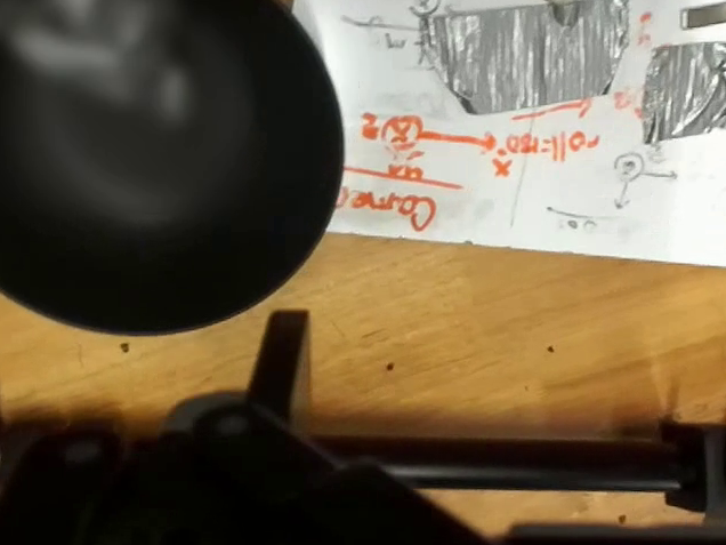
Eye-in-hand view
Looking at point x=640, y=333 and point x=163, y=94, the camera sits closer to point x=163, y=94.
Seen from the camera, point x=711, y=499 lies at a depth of 0.466 meters.
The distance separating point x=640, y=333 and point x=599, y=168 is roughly 0.112 meters.
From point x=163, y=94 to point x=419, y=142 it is 0.124 meters.
